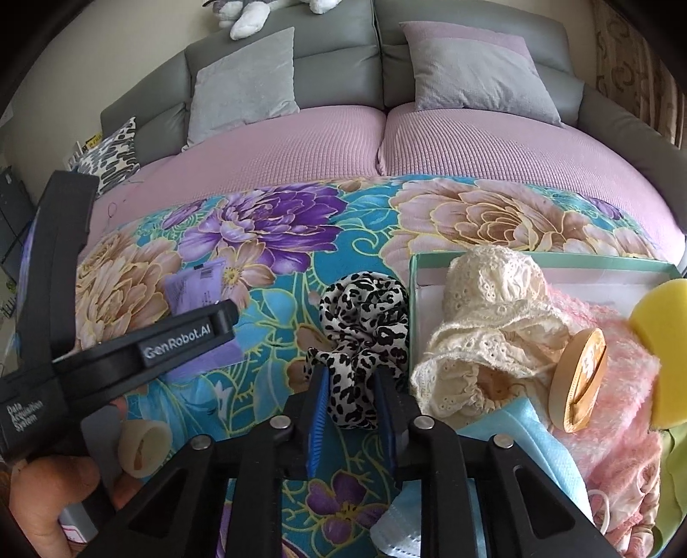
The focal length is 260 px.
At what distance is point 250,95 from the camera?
0.543 meters

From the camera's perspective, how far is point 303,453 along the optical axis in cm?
6.6

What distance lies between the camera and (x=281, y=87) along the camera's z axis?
1.798 ft

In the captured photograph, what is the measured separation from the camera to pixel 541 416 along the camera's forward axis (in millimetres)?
83

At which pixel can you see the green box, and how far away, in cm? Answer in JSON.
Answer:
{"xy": [558, 259], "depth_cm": 14.0}

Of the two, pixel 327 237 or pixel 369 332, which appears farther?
pixel 327 237

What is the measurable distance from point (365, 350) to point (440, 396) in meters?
0.044

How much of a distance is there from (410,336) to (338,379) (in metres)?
0.040

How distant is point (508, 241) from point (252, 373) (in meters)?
0.225

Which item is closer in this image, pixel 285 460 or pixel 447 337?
pixel 285 460

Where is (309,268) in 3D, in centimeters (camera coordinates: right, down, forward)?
(-3.1, -2.8, 20.8)

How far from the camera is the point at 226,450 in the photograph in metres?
0.065

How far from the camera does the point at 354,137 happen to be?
0.427 metres

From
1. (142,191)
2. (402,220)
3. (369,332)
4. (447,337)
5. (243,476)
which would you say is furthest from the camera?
(142,191)

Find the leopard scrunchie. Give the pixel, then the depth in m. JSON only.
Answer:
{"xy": [365, 326], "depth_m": 0.141}

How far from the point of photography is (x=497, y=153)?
12.16 inches

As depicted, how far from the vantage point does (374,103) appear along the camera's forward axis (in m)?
0.656

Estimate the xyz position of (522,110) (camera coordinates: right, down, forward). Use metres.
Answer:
(0.426, -0.471, 0.410)

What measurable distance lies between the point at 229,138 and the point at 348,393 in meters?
0.676
